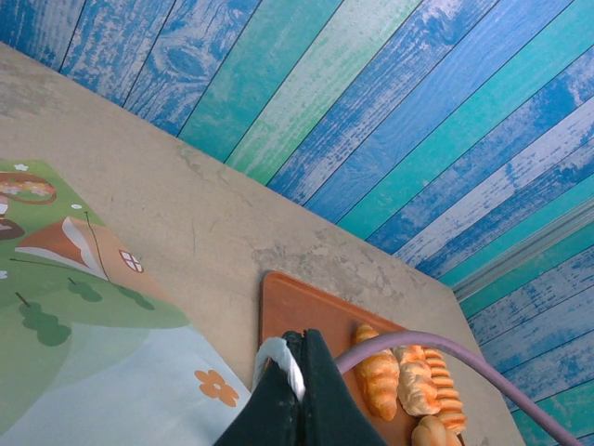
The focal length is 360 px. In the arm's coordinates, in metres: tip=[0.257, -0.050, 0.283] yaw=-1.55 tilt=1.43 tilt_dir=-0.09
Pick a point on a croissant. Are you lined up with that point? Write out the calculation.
Croissant: pixel (376, 372)
Going straight down, the gripper lands: below the image
Offset right in the image ≈ 0.312 m
Offset up in the image ≈ 0.215 m
Image right, in the arm's axes = (cos(yaw), sin(yaw)) = (cos(-1.55), sin(-1.55)) = (0.021, -1.000)
Image up, in the arm's axes = (-sin(yaw), cos(yaw)) = (1.000, 0.021)
Move = offset right × image right + offset up × image up = 0.312 × (0.021, -1.000) + 0.215 × (1.000, 0.021) = (0.222, -0.307) m
Target = tip + move = (0.257, -0.050) + (0.222, -0.307) = (0.479, -0.357) m
Distance to move = √(0.222² + (-0.307)²) = 0.379 m
Lined up (within 0.02 m)? 0.379 ≥ 0.02, so no
